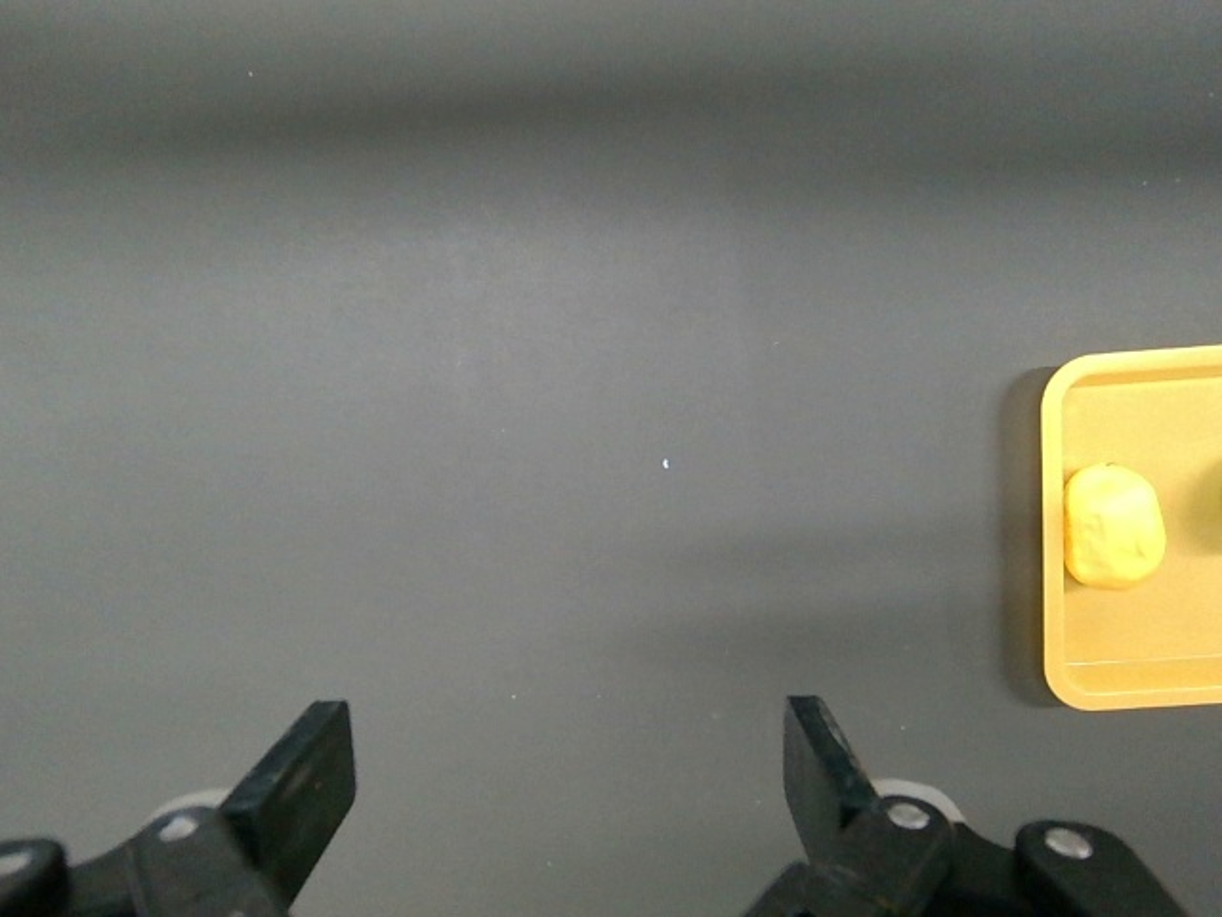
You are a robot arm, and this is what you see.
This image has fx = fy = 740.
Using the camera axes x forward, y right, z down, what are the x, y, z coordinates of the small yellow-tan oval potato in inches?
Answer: (19.9, 13.5, 1.4)
